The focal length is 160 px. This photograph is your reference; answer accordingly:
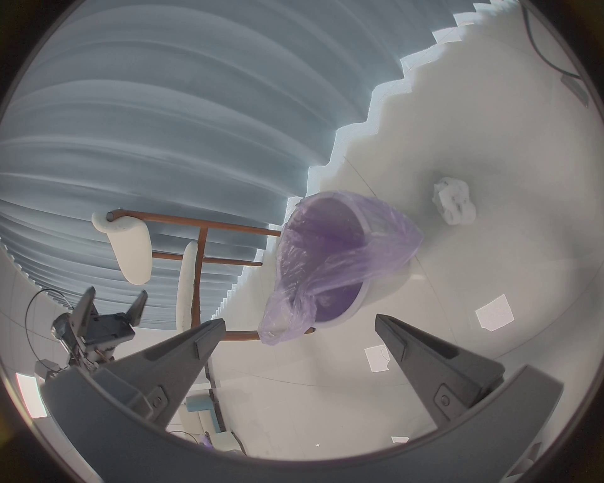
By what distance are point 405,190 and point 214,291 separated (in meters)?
1.518

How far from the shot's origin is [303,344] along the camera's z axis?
59.4 cm

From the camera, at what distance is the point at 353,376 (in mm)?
390

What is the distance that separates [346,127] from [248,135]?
0.369 m

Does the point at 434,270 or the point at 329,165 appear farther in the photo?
the point at 329,165

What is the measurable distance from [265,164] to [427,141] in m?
0.505

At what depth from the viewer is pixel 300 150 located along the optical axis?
0.518m

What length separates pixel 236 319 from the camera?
1220mm

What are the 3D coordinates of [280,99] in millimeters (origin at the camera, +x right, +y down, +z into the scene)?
(-65, -420, 390)

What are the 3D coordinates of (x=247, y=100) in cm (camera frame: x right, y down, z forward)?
(-14.8, -37.8, 34.5)

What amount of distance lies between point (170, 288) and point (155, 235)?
0.665 meters

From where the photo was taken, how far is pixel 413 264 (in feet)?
1.097

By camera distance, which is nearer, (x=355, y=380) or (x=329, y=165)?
(x=355, y=380)

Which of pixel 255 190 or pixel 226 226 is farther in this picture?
pixel 255 190

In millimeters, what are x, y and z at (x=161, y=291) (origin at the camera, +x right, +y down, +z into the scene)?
(-1131, 406, 1020)

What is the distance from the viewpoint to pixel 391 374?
1.001 feet

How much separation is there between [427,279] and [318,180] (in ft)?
1.797

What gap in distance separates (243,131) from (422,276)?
659 mm

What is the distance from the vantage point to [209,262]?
77.4cm

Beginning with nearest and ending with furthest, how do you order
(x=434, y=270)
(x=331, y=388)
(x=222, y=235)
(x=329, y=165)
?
1. (x=434, y=270)
2. (x=331, y=388)
3. (x=329, y=165)
4. (x=222, y=235)

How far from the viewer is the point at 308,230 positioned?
12.36 inches

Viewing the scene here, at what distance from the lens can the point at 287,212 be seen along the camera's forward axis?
0.790 m

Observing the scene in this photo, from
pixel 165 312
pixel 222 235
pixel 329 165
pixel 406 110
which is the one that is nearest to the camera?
pixel 406 110
